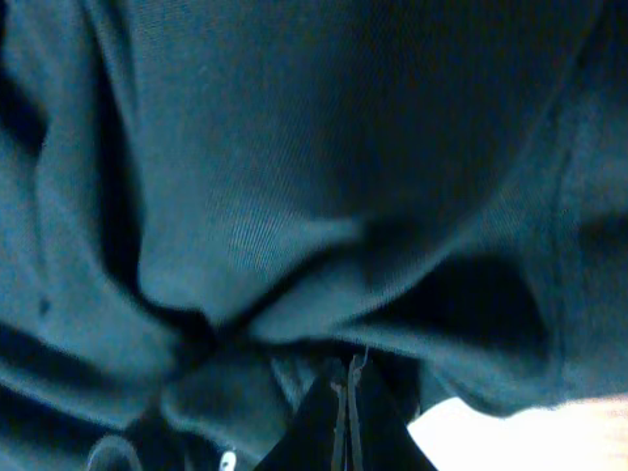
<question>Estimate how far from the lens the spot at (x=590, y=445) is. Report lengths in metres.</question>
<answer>0.155 m</answer>
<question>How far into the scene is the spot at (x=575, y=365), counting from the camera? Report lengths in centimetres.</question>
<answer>11.7 cm</answer>
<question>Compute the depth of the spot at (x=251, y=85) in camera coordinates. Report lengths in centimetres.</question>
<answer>11.8 cm</answer>
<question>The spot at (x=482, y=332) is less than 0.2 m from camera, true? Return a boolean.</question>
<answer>True</answer>
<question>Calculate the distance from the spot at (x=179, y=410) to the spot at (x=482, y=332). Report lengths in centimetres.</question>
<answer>9.6 cm</answer>
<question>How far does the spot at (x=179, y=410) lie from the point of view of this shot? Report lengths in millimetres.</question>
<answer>135 mm</answer>
